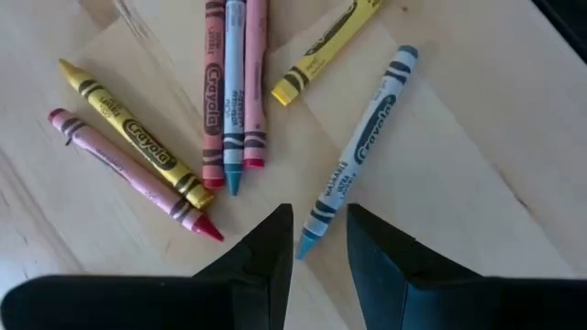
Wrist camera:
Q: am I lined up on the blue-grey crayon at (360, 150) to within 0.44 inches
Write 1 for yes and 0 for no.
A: 0
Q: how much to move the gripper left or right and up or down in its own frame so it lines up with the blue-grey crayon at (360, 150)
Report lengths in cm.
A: 1.5 centimeters right, 2.2 centimeters up.
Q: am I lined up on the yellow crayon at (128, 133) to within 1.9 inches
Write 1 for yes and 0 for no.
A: 0
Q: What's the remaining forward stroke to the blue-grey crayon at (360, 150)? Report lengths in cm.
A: 1.3 centimeters.
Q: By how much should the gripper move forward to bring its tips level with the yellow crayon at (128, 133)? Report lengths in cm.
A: 2.4 centimeters.
